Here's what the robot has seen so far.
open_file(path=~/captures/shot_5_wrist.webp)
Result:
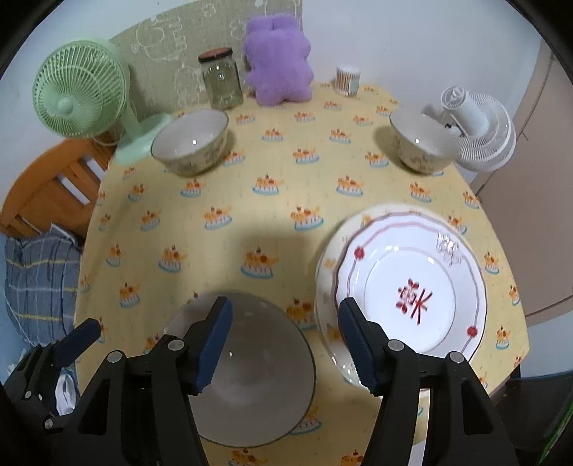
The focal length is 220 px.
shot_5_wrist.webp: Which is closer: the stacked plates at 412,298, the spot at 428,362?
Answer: the spot at 428,362
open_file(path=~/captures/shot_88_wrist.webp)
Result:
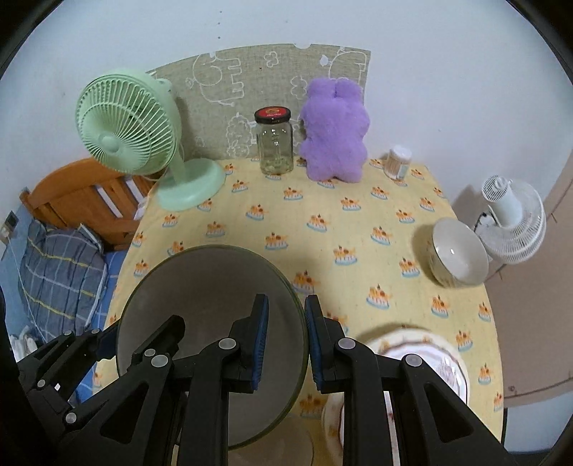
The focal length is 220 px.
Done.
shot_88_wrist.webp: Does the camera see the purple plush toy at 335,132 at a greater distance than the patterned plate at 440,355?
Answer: yes
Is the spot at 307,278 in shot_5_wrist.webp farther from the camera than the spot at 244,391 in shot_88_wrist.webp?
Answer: yes
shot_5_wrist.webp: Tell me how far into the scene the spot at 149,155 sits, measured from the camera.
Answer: 14 inches
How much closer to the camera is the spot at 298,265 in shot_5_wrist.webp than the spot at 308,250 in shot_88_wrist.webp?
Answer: 4 inches
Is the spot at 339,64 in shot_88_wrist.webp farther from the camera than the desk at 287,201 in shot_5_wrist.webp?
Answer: yes
